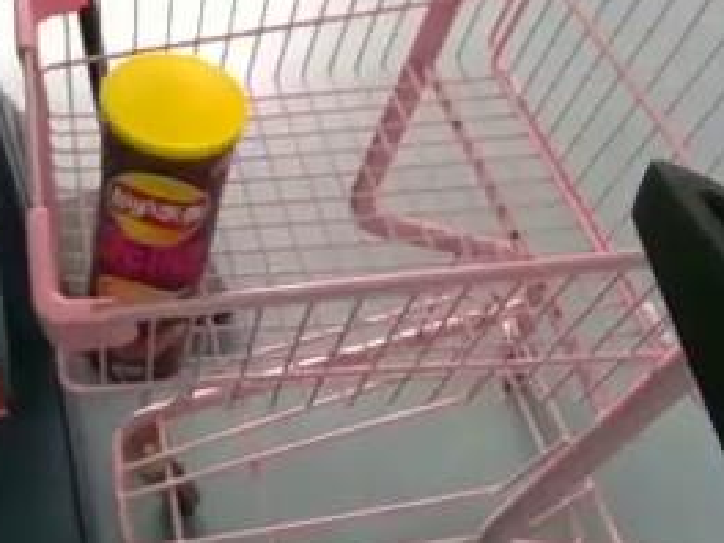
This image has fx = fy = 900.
The camera's distance to the spot at 470,407 comes out to 128.4cm.
The camera's distance to the spot at 278,478 comes out to 118.9cm.
The camera's distance to the spot at 708,525 comes out to 123.4cm.
The camera's distance to the spot at 154,481 comes out to 105.8cm.
The camera's distance to the spot at 133,267 comes out to 45.5cm.
